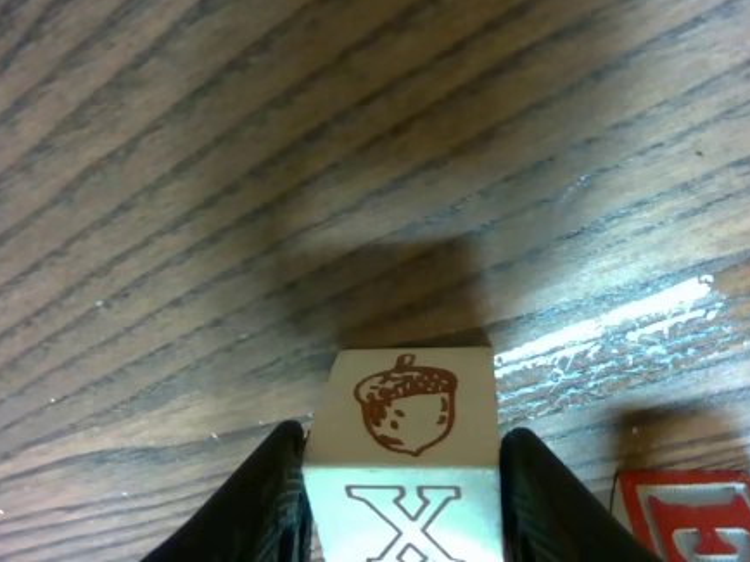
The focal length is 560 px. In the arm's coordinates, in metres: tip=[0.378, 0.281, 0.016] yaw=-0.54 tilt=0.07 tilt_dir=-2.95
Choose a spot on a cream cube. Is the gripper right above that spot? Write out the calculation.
Cream cube: at (400, 467)
Where the gripper would land: (418, 453)
Gap right in the image ≈ -0.002 m
Gap up in the image ≈ 0.006 m (measured parallel to the ground, though from here the point appears below the landing spot)
Image right, in the arm's axes = (cos(yaw), sin(yaw)) = (cos(-0.54), sin(-0.54)) = (0.858, -0.514)
Image up, in the arm's axes = (-sin(yaw), cos(yaw)) = (0.514, 0.858)
Move = gap right * image right + gap up * image up = -0.002 * (0.858, -0.514) + 0.006 * (0.514, 0.858) = (0.001, 0.006) m
Goal = tip + move = (0.378, 0.281) + (0.001, 0.006) = (0.379, 0.287) m
Distance to move = sqrt(0.001^2 + 0.006^2) = 0.006 m
Lined up (within 0.02 m)? 0.006 < 0.02, so yes
